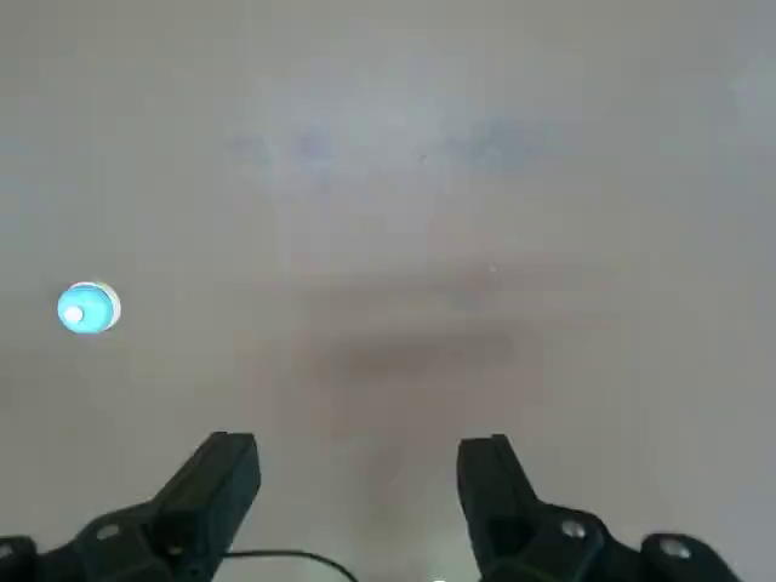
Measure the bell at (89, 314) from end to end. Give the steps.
Real size ≈ 6.2 cm
Opposite edges: (89, 281), (89, 334)
Size in the image = 334 - 281 = 53 px
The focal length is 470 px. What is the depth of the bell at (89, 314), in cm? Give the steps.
Distance = focal length × real size / size in the image = 470 × 6.2 / 53 = 55.0 cm
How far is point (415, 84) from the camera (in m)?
0.525
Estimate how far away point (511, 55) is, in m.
0.520
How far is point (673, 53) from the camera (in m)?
0.521
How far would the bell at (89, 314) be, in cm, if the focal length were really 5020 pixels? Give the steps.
Distance = focal length × real size / size in the image = 5020 × 6.2 / 53 = 587.2 cm
